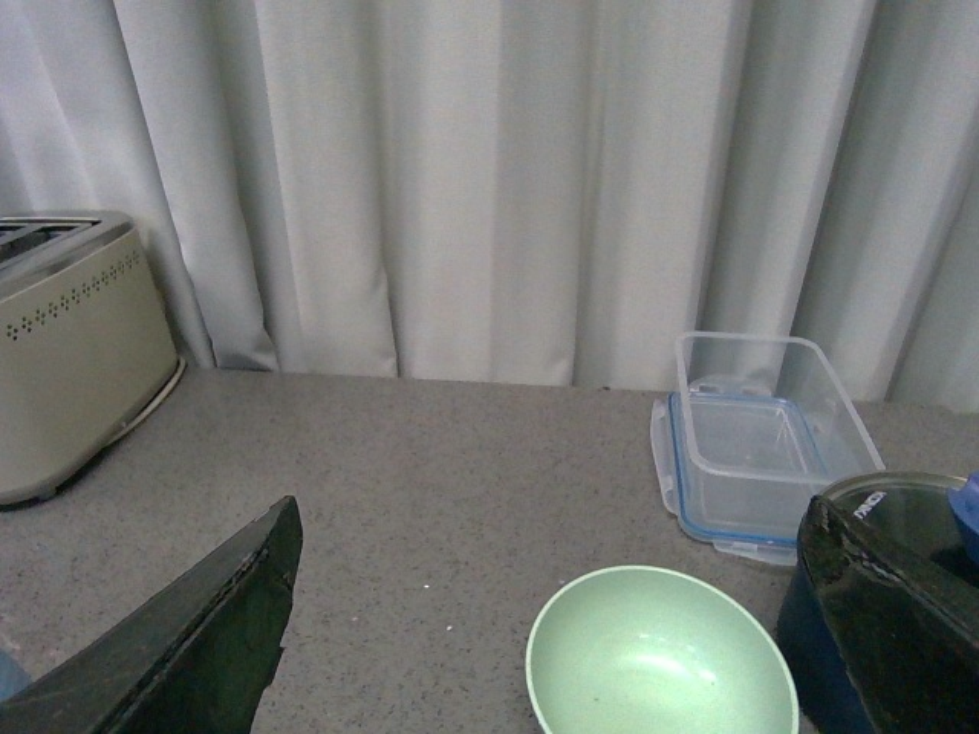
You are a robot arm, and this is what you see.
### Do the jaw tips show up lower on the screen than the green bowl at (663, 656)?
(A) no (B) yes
(A) no

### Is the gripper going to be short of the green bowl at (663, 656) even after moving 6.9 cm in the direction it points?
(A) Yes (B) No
(A) Yes

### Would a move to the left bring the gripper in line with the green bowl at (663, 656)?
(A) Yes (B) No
(B) No

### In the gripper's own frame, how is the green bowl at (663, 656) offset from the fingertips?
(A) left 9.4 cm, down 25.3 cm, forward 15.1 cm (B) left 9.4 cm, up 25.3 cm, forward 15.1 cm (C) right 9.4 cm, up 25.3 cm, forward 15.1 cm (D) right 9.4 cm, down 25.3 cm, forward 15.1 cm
(D) right 9.4 cm, down 25.3 cm, forward 15.1 cm

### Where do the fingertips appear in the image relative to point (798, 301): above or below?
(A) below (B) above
(A) below

